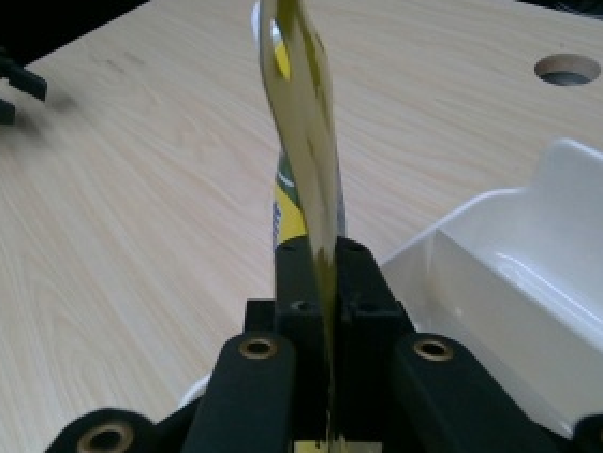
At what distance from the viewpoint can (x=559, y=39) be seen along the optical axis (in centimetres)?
44.4

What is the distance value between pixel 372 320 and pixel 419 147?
1.067 ft

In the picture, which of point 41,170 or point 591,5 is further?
point 591,5

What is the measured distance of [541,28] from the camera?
1.513 feet

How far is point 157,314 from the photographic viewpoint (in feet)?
1.035

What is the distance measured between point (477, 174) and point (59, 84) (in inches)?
19.94

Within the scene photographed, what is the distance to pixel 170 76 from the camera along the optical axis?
0.531m

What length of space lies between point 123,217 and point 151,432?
0.359 m

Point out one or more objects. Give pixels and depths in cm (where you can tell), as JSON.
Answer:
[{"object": "tray", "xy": [591, 260], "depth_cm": 25.0}, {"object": "pouch", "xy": [305, 119]}]

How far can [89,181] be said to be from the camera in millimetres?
428

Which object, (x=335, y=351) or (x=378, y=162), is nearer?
(x=335, y=351)

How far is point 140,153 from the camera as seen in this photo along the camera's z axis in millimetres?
442

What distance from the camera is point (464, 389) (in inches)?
2.43

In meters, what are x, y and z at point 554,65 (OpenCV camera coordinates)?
(0.226, -0.144, 0.435)

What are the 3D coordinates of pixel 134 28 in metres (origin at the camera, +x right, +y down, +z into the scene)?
(-0.232, -0.273, 0.636)

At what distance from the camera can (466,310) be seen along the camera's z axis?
26.0cm

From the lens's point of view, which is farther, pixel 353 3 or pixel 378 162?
pixel 353 3

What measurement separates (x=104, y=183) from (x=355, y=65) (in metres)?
0.271
